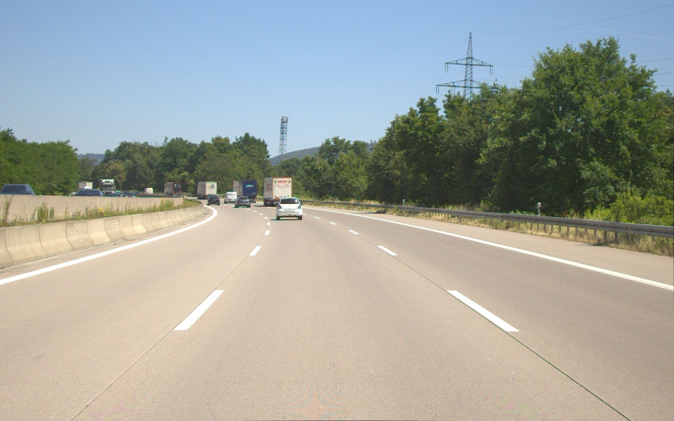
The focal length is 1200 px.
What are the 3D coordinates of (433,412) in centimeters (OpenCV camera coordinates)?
(70, 146, 857)

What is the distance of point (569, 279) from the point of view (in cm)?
2221

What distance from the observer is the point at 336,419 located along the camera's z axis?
8244 millimetres

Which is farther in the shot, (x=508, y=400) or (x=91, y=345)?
(x=91, y=345)

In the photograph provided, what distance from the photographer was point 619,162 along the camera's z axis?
66.7 m

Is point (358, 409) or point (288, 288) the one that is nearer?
point (358, 409)

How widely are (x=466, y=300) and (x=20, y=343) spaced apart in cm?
739

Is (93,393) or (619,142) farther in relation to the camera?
(619,142)

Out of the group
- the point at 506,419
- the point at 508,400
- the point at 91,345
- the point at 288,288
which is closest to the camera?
the point at 506,419

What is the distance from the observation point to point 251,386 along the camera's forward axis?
977 centimetres

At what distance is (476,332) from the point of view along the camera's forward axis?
44.2 feet

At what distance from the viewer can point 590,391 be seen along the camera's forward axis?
9502 mm

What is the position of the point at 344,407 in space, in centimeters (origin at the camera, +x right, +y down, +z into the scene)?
(7, 145, 876)

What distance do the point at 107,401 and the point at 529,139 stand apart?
61867 millimetres

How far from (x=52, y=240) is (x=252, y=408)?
2290cm

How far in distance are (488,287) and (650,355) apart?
855 centimetres

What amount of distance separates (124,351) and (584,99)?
57.4 meters

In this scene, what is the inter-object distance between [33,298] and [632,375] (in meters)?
10.4

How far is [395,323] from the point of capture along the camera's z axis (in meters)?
14.5

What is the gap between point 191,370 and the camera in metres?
10.5

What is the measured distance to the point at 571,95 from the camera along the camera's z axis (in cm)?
6886

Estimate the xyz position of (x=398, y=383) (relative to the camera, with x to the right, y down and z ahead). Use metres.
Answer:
(0.52, 1.45, 9.85)

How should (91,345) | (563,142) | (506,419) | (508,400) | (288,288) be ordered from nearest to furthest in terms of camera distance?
(506,419), (508,400), (91,345), (288,288), (563,142)
